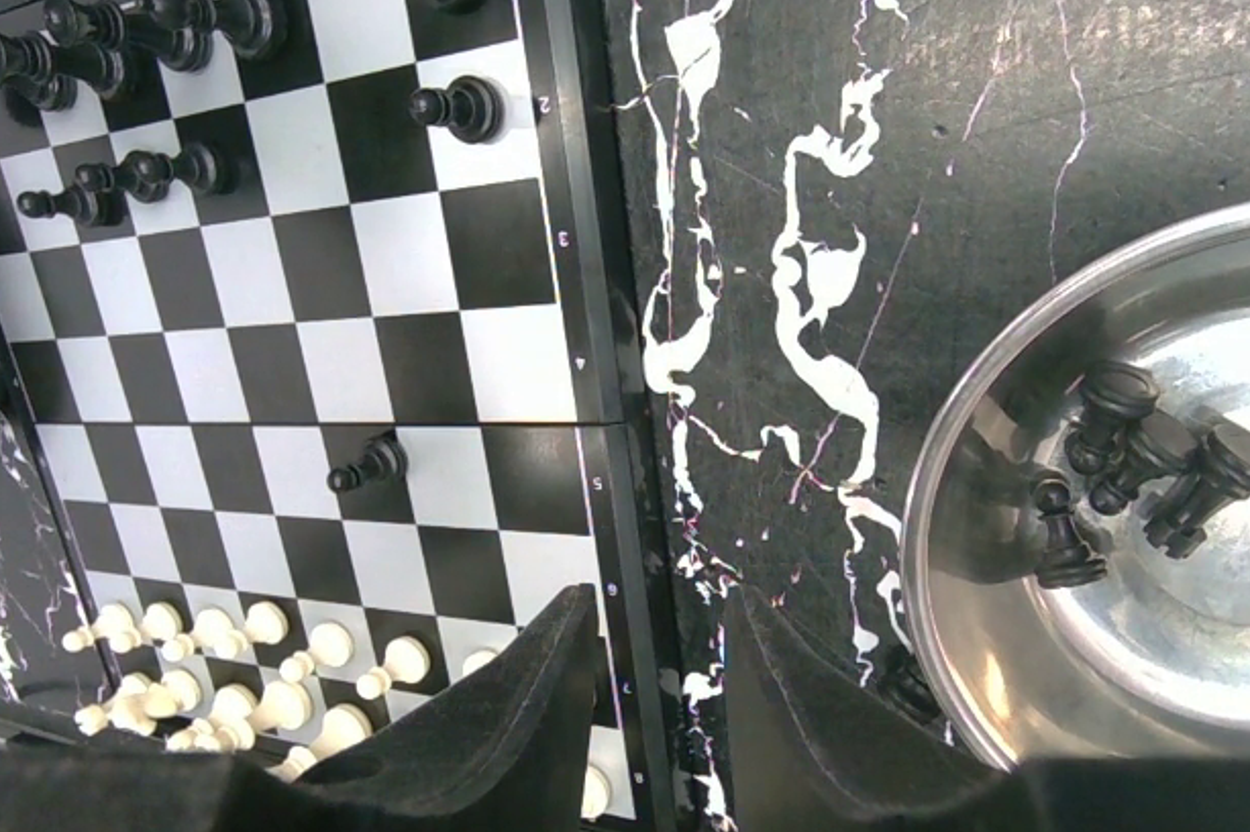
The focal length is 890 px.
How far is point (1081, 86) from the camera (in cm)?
17.9
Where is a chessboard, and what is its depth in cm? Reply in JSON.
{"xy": [351, 298], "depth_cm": 25.8}
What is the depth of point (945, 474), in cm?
18.0
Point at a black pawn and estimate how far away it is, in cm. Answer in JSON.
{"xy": [1071, 563], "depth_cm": 20.1}
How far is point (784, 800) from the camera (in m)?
0.072
